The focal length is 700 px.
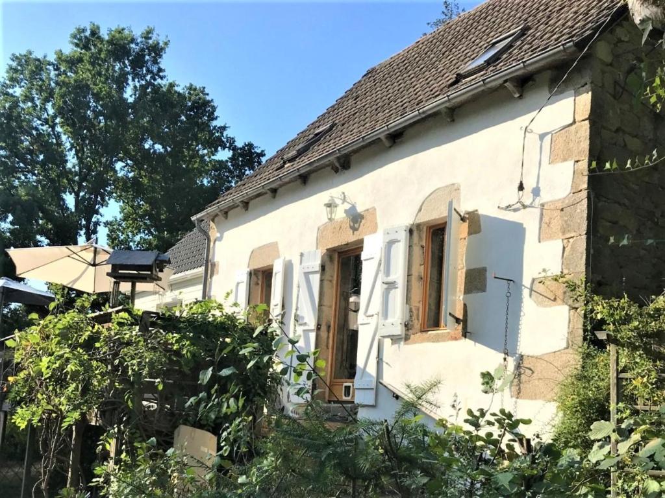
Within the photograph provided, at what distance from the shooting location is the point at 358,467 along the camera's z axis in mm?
2219

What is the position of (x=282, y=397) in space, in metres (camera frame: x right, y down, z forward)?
(-0.35, 1.06, 4.97)

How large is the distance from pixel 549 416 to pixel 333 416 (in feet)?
6.67

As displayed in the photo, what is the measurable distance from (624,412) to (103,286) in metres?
7.05

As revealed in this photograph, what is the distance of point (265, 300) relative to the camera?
9.54m

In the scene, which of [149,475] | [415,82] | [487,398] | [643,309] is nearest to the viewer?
[149,475]

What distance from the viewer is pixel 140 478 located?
3219mm

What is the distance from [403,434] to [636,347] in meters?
2.37

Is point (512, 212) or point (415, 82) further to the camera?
point (415, 82)

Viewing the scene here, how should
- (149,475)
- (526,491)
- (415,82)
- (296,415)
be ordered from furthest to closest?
1. (415,82)
2. (149,475)
3. (296,415)
4. (526,491)

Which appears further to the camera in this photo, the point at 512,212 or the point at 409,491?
the point at 512,212

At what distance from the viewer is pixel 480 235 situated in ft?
19.6

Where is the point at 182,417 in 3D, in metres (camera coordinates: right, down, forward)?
(-0.91, 1.03, 4.25)

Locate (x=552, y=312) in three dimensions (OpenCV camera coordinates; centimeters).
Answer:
(166, 48, 526)

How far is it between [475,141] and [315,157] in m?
2.36

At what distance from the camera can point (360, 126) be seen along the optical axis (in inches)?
326

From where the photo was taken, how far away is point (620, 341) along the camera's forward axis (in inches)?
166

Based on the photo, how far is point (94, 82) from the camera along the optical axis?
25062 mm

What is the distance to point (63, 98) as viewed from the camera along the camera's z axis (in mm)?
24516

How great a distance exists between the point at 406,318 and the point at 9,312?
60.4 ft

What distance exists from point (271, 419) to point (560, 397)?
2827 mm

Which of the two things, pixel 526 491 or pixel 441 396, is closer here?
pixel 526 491

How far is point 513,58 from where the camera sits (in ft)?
20.1
